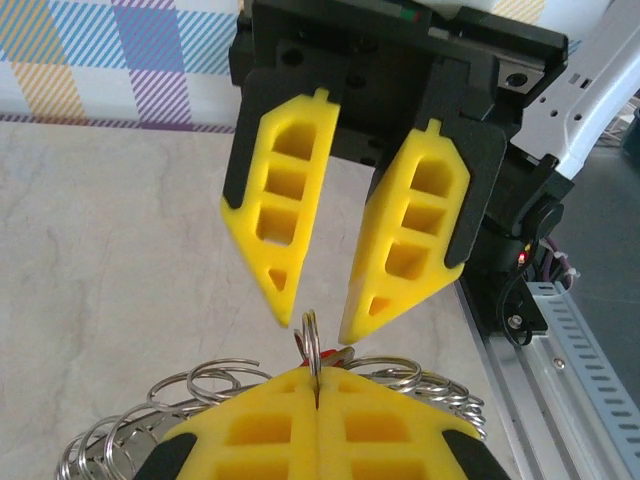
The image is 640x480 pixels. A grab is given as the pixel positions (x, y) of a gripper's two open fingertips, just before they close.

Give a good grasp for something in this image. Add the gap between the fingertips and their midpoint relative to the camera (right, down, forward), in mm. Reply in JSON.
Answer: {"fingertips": [[184, 388], [248, 388]], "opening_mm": 37, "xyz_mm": [-57, 86, 228]}

